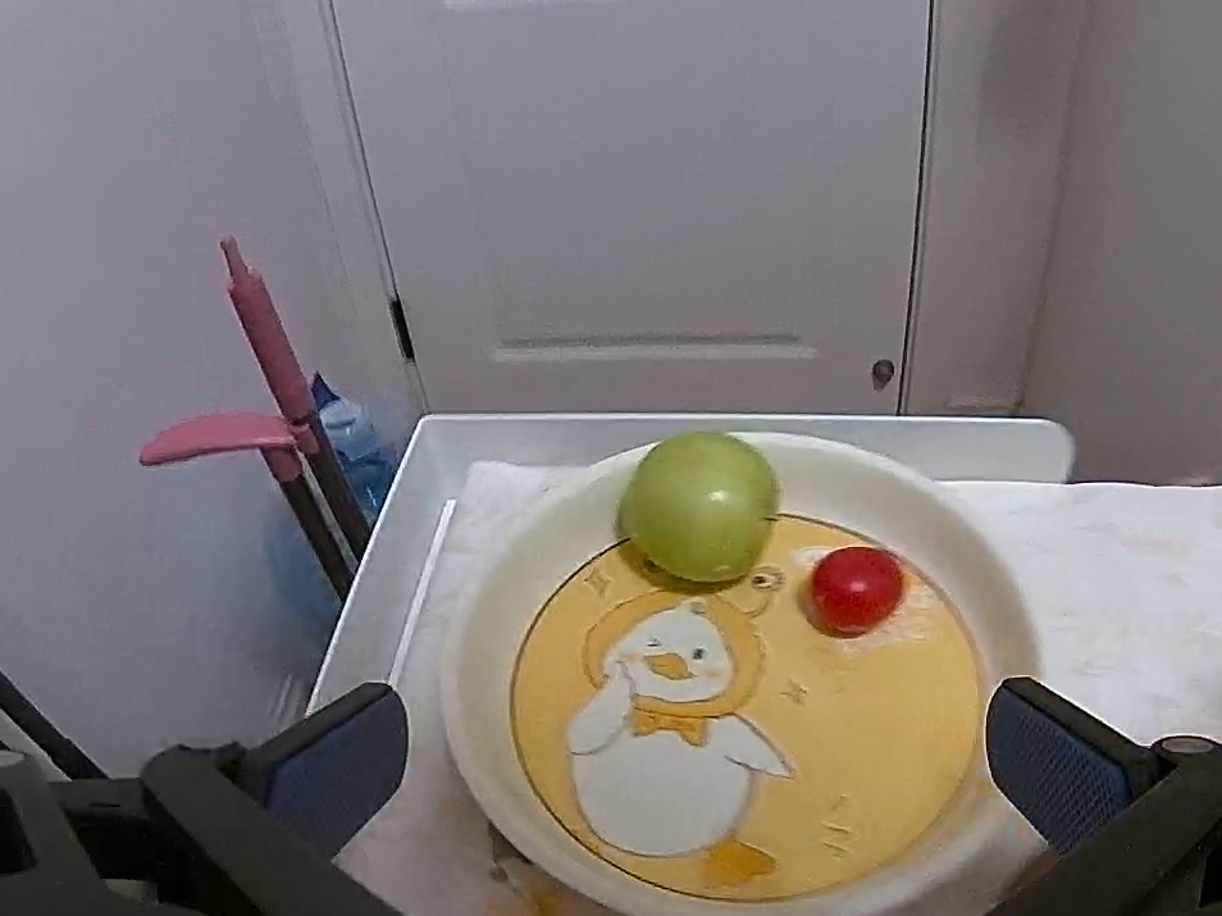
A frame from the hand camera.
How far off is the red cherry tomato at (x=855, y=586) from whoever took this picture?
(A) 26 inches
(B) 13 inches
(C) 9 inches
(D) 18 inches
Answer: B
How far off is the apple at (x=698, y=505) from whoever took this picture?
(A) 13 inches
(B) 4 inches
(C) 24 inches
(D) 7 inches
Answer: A
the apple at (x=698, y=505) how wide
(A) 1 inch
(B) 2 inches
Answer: B
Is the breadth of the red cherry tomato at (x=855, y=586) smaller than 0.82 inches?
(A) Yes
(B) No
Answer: B
